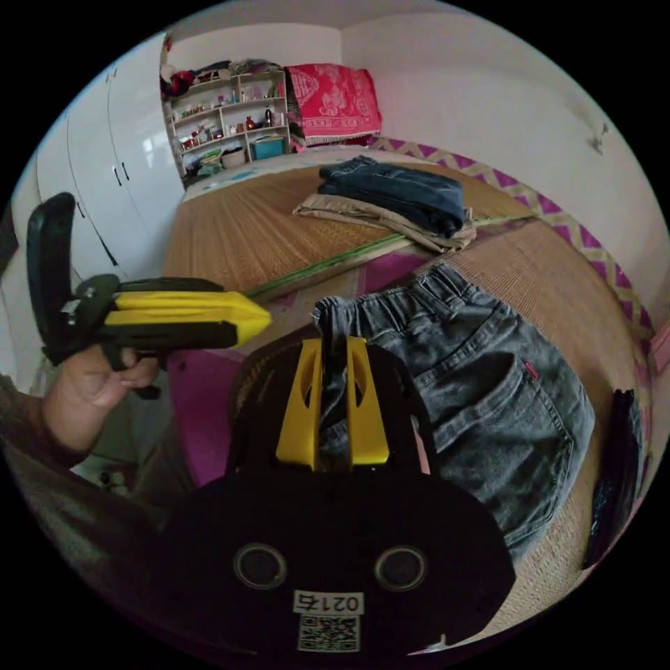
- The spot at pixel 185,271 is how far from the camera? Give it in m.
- 0.362 m
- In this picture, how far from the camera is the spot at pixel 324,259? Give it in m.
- 0.345 m
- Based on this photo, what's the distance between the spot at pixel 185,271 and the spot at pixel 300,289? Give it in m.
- 0.300 m
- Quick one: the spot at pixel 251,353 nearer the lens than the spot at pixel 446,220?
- Yes
